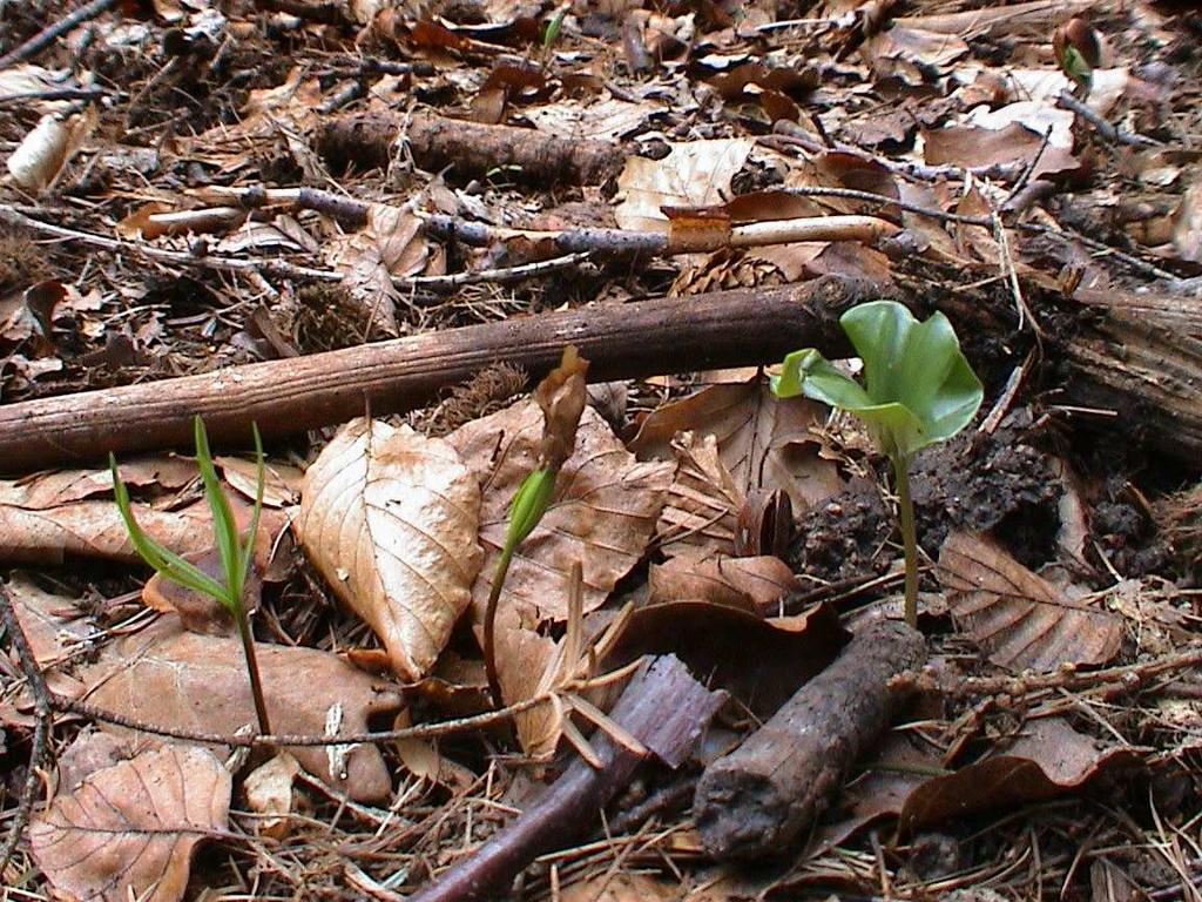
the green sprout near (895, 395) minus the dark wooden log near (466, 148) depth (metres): -0.33
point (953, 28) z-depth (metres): 0.92
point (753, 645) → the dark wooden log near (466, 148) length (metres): 0.38
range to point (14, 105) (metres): 0.79
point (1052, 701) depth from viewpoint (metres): 0.42
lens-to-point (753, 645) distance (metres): 0.44
